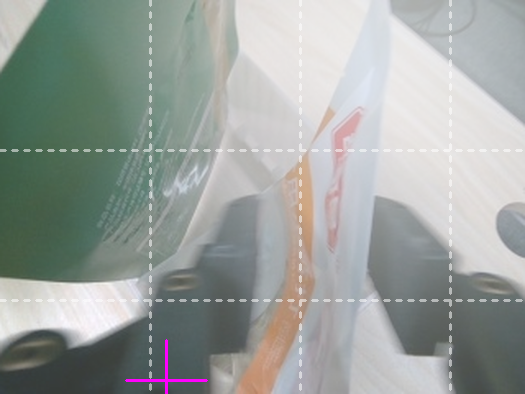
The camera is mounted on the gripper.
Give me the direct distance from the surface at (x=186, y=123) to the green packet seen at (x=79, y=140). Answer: ~73 mm
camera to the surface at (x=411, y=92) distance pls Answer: ~342 mm
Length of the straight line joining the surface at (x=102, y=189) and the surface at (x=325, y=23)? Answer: ~364 mm
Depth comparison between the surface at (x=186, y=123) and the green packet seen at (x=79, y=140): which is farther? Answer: the surface at (x=186, y=123)
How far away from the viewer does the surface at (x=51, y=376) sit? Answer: ~55 mm
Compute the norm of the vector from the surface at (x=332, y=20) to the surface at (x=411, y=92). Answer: ~119 mm
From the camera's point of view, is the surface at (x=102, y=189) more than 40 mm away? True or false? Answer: true
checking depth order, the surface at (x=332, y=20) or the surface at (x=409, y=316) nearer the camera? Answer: the surface at (x=409, y=316)
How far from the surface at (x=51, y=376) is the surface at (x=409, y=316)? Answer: ~66 mm
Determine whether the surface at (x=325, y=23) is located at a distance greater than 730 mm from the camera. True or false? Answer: false
